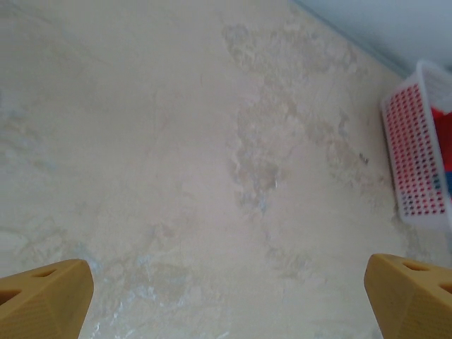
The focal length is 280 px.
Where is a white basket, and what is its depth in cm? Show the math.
Position in the image: (424, 200)
Opposite edges: (416, 66), (416, 225)
Size in the image = 225 - 66 = 159 px
Real size ≈ 30.7 cm
Depth = focal length · real size / size in the image = 280 · 30.7 / 159 = 54.1 cm
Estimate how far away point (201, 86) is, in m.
0.38
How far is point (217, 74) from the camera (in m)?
0.40
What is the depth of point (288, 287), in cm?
38.0
